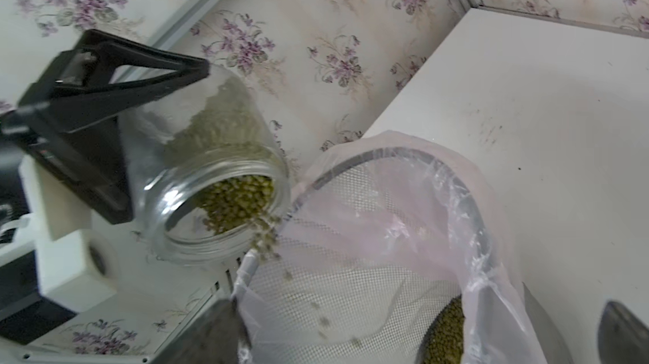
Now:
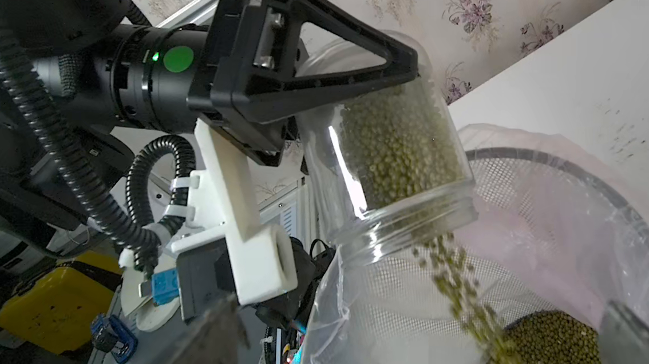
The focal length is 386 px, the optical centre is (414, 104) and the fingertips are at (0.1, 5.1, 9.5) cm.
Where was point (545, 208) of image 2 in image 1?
[402, 196]
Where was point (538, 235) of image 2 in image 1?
[411, 224]
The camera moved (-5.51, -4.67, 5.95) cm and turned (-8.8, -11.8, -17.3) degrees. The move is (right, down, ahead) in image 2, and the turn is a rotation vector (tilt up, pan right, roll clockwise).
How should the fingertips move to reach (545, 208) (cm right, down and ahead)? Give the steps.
Match in image 1: (402, 196)
Lens distortion: small
Corrected for the turn = (402, 196) rotated by (8.8, 11.8, 17.3) degrees = (463, 141)
Shift in x = 463 − 545 = -82 px
Pixels from centre = 463 − 414 = 49 px
Depth = (focal length × move right − pixels from centre × move ahead) / shift = (386 × (-5.51) − 49 × 5.95) / (-82) = (-2126.86 − 291.55) / (-82) = -2418.41 / (-82) = 29.5 cm
Right of the camera ≈ 10.0 cm
Down from the camera ≈ 7.4 cm
From the fingertips = (right, down, depth) − fingertips = (10.0, 7.4, 29.5) − (0.1, 5.1, 9.5) = (9.9, 2.3, 20.0) cm
Between the fingers? no
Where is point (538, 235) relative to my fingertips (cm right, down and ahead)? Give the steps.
Match in image 1: (411, 224)
Lens distortion: small
Corrected for the turn = (411, 224) rotated by (8.8, 11.8, 17.3) degrees = (463, 169)
Shift in x = 463 − 538 = -75 px
Pixels from centre = 463 − 414 = 49 px
Depth = (focal length × move right − pixels from centre × move ahead) / shift = (386 × (-5.51) − 49 × 5.95) / (-75) = (-2126.86 − 291.55) / (-75) = -2418.41 / (-75) = 32.2 cm
Right of the camera ≈ 10.4 cm
Down from the camera ≈ 10.3 cm
From the fingertips = (right, down, depth) − fingertips = (10.4, 10.3, 32.2) − (0.1, 5.1, 9.5) = (10.3, 5.2, 22.7) cm
Between the fingers? no
